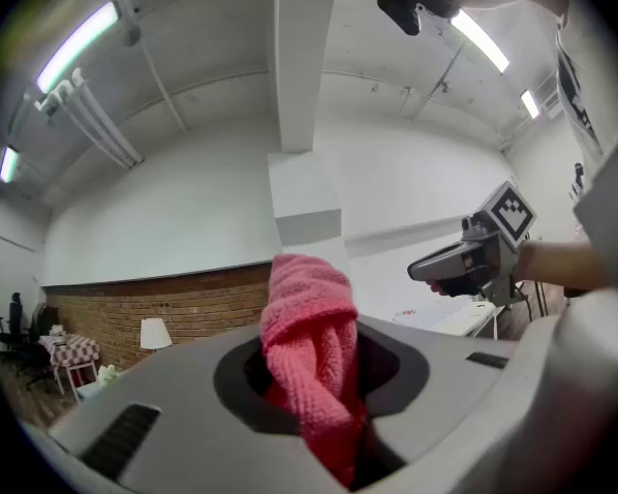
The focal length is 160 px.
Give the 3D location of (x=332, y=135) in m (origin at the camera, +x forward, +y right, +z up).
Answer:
(1.351, 0.234, 1.130)

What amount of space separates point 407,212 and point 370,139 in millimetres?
910

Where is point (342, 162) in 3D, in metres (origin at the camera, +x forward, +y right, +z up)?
(1.274, 0.304, 0.763)

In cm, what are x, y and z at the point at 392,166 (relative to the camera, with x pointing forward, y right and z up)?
(132.3, 83.2, 79.4)

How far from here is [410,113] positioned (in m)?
1.502

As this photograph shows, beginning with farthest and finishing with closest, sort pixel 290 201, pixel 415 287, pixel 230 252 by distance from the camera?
pixel 415 287
pixel 230 252
pixel 290 201

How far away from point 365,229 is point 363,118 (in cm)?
149.9

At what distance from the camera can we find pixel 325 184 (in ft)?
3.127

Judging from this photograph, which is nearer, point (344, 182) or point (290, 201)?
point (290, 201)

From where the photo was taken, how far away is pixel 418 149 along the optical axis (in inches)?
57.23

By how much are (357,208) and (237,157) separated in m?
1.144

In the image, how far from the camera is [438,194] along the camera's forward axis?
1.315 meters

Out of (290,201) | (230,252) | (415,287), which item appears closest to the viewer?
(290,201)

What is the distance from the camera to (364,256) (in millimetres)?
1210

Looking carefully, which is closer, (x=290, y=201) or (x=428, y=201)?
(x=290, y=201)

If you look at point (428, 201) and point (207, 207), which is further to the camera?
point (428, 201)

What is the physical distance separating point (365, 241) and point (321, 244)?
0.442 m

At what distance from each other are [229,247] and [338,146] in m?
1.328

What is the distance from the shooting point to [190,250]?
98.3 cm

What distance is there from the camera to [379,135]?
142.8cm

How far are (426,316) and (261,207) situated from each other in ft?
5.008

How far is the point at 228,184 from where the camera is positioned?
1.130 meters

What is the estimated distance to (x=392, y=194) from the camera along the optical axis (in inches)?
48.82
